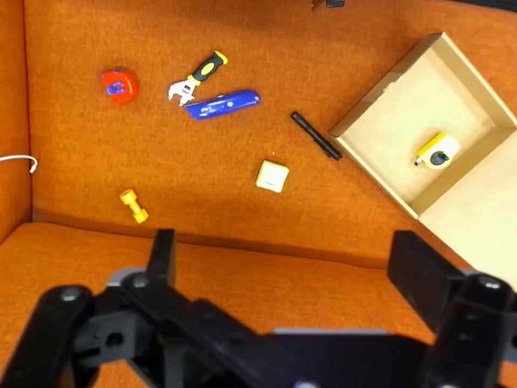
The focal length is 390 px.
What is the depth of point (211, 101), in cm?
75.2
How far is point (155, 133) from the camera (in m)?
0.788
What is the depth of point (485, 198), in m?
0.751
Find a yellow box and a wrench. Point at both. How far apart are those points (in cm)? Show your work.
Yellow box: pixel (272, 176), depth ≈ 79.5 cm
Wrench: pixel (203, 74), depth ≈ 73.7 cm
Gap across the image ≈ 23.2 cm
Depth gap = 79.5 - 73.7 = 5.8 cm
Distance = √(gap across the image² + depth gap²) = √(23.2² + 5.8²) = 23.9 cm
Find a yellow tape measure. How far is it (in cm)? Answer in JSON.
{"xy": [439, 151], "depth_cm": 75.5}
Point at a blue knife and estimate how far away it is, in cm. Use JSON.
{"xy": [222, 105], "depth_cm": 74.9}
